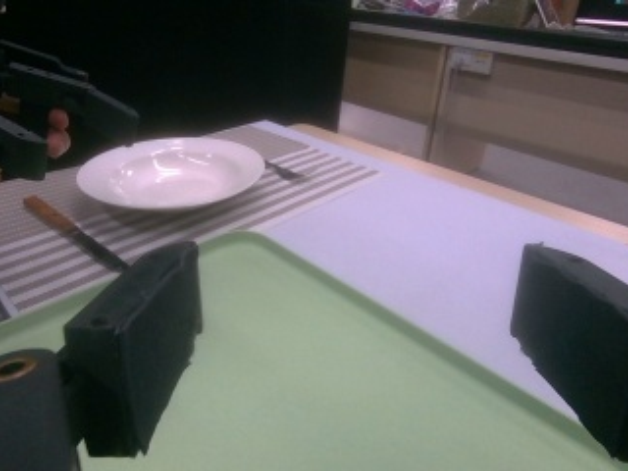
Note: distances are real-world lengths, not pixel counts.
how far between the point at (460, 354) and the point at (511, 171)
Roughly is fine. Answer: about 104 centimeters
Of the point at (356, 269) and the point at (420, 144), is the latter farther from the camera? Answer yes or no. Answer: yes
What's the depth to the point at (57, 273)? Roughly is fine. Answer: about 38 centimeters
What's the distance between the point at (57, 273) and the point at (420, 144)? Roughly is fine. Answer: about 118 centimeters
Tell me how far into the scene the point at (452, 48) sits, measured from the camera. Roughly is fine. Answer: about 118 centimeters
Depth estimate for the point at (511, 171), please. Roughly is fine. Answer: about 120 centimeters
